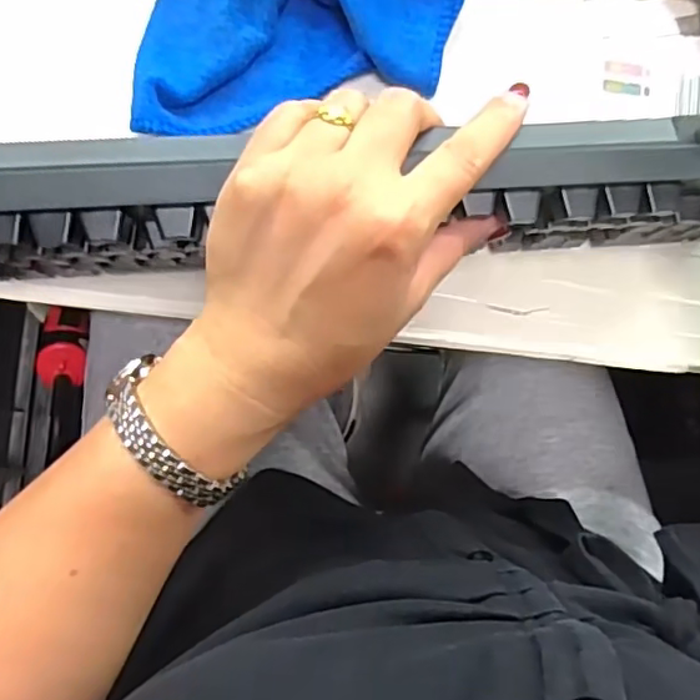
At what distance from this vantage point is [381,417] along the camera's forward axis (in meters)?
1.092

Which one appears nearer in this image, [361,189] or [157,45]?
[361,189]

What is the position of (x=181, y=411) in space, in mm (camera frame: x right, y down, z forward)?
(-63, 23, 268)

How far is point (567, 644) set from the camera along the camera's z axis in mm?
224

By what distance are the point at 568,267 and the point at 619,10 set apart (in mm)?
169

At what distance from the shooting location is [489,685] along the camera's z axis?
0.676ft

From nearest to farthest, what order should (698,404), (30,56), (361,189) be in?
(361,189), (30,56), (698,404)

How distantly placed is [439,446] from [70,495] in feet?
1.217

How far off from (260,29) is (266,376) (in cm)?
23.3

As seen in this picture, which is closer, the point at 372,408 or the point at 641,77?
the point at 641,77

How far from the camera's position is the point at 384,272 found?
253 millimetres

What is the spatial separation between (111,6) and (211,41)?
7.9 centimetres

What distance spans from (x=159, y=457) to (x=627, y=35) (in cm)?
38.1

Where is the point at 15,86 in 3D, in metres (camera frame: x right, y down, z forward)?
(-0.196, -0.154, 0.425)

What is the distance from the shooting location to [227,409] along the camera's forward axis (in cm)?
26.8

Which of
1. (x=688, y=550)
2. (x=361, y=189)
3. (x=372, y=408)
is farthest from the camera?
(x=372, y=408)

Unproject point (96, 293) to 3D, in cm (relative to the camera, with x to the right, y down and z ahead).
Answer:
(-16.0, -3.5, 45.5)

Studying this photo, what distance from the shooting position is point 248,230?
0.854ft

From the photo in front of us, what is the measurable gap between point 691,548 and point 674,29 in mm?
321

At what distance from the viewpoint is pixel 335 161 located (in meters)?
0.253

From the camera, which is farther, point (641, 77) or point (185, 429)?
point (641, 77)

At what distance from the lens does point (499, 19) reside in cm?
43.4

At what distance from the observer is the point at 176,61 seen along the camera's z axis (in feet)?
1.304
